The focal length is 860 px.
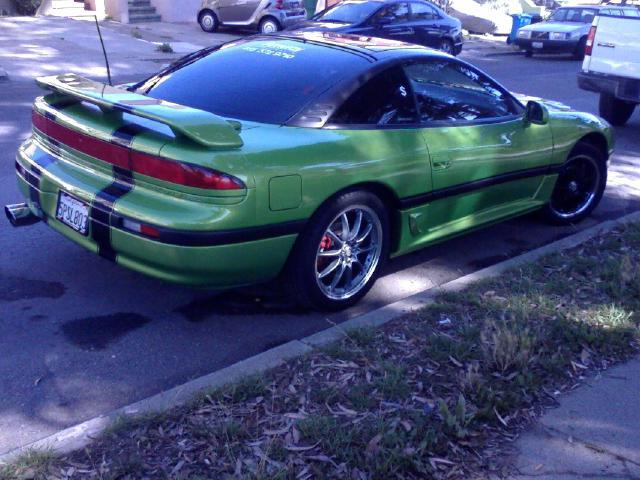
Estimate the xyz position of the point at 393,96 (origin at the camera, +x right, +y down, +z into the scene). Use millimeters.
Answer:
(447, -872, 5254)

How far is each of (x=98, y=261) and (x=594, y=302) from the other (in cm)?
310

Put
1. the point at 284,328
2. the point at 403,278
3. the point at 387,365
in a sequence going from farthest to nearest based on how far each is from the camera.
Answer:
the point at 403,278, the point at 284,328, the point at 387,365

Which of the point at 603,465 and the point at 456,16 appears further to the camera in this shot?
the point at 456,16

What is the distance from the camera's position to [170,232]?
4.24m

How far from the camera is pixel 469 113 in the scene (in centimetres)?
573

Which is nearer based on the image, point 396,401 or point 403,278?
point 396,401

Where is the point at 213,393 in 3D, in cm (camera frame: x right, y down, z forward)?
(-47, 67, 378)

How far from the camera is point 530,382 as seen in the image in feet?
13.1

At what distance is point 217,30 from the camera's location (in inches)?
894

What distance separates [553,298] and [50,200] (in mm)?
2936

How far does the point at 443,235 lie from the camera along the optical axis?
18.2 ft

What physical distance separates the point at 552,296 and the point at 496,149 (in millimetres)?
1148

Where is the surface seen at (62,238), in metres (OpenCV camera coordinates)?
(-1.79, -0.01, 6.03)

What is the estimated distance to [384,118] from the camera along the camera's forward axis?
5.15m

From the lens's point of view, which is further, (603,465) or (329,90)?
(329,90)

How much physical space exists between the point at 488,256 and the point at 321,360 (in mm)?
2424

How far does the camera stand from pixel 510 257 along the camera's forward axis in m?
6.24

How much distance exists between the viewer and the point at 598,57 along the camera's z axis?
10.6 metres

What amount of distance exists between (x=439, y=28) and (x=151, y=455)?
56.5 feet

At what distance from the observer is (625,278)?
205 inches

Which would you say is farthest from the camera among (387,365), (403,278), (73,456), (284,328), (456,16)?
(456,16)

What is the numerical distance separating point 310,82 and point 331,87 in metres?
0.15
